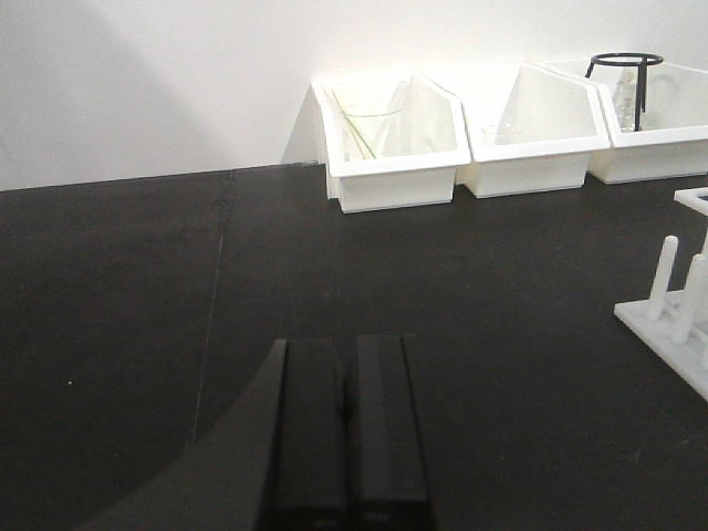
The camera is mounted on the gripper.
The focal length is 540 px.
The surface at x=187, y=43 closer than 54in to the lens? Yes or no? yes
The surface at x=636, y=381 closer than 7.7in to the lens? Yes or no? no
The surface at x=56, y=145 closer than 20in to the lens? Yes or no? no
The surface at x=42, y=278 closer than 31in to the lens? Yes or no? yes
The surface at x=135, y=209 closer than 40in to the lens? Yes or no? yes
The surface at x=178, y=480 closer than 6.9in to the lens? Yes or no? yes
